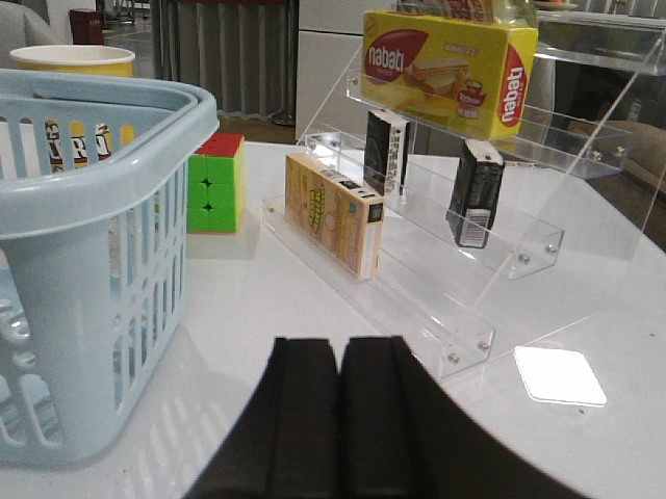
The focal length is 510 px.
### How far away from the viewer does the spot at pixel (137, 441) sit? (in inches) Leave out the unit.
12.6

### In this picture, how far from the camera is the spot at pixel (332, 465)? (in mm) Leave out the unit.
76

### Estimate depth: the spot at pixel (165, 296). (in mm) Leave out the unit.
362

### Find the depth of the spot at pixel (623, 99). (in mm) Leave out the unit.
365

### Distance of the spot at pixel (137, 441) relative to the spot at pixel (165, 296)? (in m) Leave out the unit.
0.094

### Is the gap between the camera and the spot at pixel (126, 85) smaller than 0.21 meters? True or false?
false

